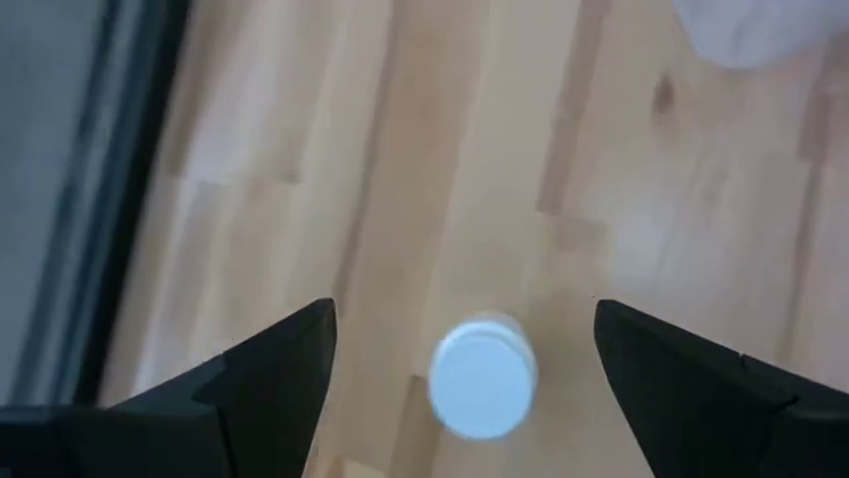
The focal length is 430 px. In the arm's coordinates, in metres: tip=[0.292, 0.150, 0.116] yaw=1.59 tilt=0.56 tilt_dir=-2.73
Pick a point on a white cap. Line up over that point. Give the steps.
White cap: at (484, 364)
Going straight down, the gripper lands at: (504, 316)
Gap right in the image: about -0.003 m
Gap up in the image: about -0.019 m
Image right, in the arm's axes = (cos(yaw), sin(yaw)) = (cos(1.59), sin(1.59)) = (-0.019, 1.000)
Image up, in the arm's axes = (-sin(yaw), cos(yaw)) = (-1.000, -0.019)
Move = gap right * image right + gap up * image up = -0.003 * (-0.019, 1.000) + (-0.019) * (-1.000, -0.019) = (0.019, -0.003) m
Target = tip + move = (0.292, 0.150) + (0.019, -0.003) = (0.311, 0.147) m
Length of the move = sqrt(0.019^2 + (-0.003)^2) = 0.019 m
Lined up before moving (within 0.02 m)? 0.019 < 0.02, so yes
